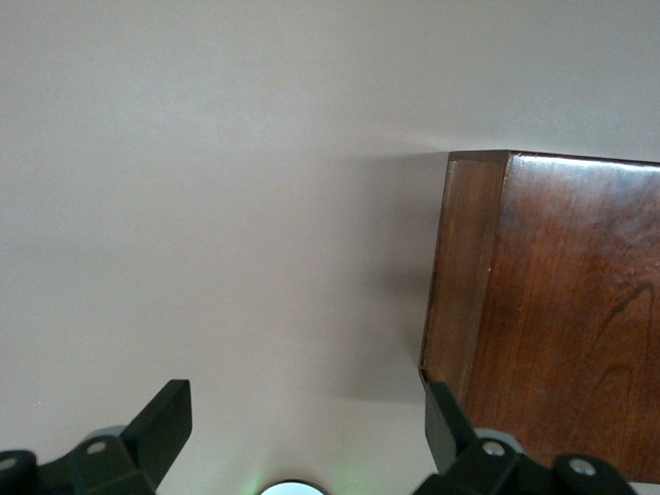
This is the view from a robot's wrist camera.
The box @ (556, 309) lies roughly 32.8cm from the fingertips.
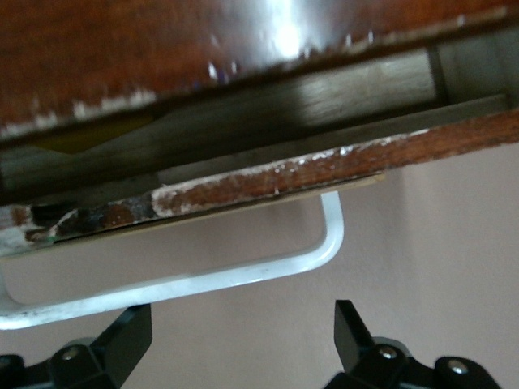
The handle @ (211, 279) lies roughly 4.0cm from the fingertips.
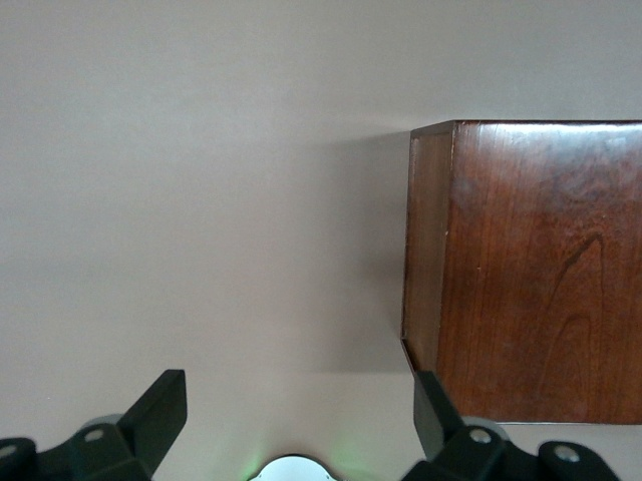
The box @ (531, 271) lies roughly 34.0cm from the fingertips.
